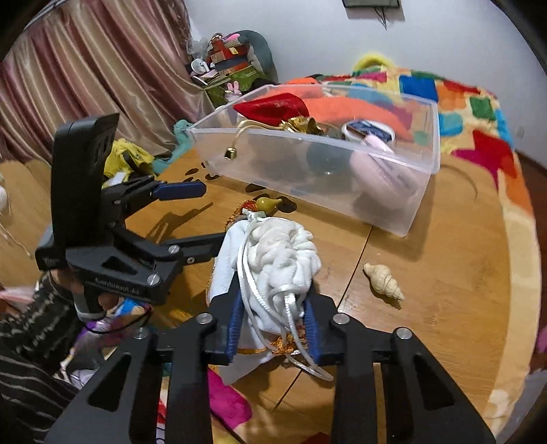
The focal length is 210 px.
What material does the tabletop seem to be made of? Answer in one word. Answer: Wood
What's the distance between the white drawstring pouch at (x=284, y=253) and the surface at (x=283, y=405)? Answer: Approx. 10.2 cm.
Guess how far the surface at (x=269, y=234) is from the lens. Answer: Approx. 11.2 cm.
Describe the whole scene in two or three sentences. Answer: A black gripper reaches in from the bottom of the view toward a white, gathered bundle with cords on a wooden table. Behind it is a see-through bin holding assorted colourful items, with a small shell-like object on the table to the right. A second black device is at the left, and a curtain and a colourful patchwork cloth are in the background.
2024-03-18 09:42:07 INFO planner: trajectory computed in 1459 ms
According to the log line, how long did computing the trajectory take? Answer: 1459 ms
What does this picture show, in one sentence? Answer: It shows a black gripper at a white corded pouch on a wooden table, with a clear bin of mixed items behind it.
